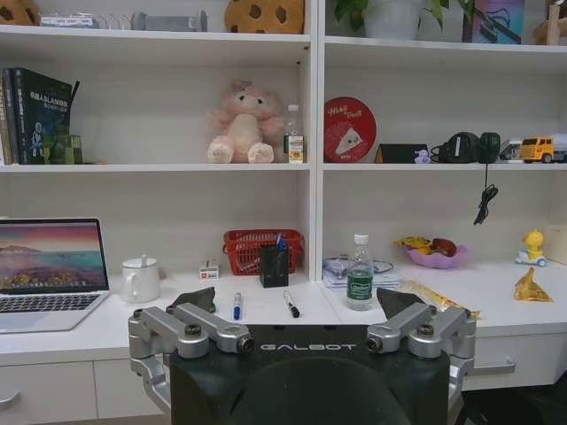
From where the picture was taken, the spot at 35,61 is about 1076 mm away.
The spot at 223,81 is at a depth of 1156 mm.
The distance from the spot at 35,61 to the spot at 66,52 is 156 mm.
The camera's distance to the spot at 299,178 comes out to 1167 mm.
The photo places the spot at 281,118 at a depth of 1074 mm.
